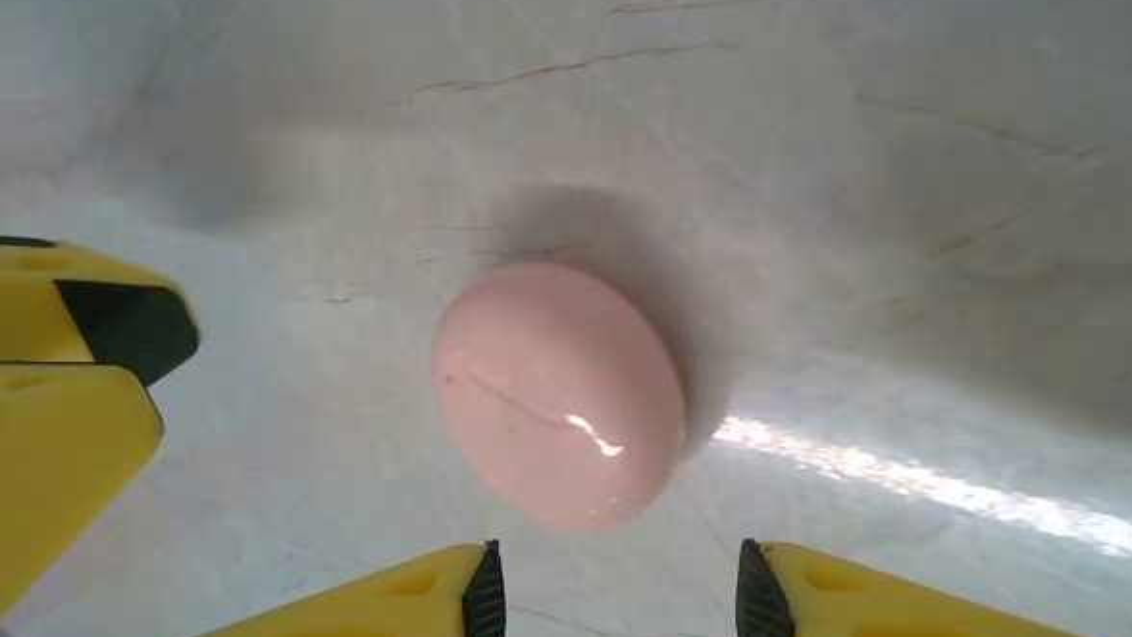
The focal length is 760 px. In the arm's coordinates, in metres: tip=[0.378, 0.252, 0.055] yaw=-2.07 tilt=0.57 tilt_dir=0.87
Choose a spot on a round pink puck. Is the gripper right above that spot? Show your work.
Round pink puck: pixel (559, 385)
Spot straight below the gripper: (753, 429)
Error right in the picture ≈ -0.025 m
Error up in the picture ≈ 0.010 m
Picture right, in the arm's axes = (cos(yaw), sin(yaw)) = (cos(-2.07), sin(-2.07)) = (-0.479, -0.878)
Picture up, in the arm's axes = (-sin(yaw), cos(yaw)) = (0.878, -0.479)
Move = error right · picture right + error up · picture up = -0.025 · (-0.479, -0.878) + 0.010 · (0.878, -0.479) = (0.021, 0.017) m
Goal = tip + move = (0.378, 0.252) + (0.021, 0.017) = (0.399, 0.269) m
Length of the move = √(0.021² + 0.017²) = 0.027 m
Lined up (within 0.02 m)? 0.027 ≥ 0.02, so no
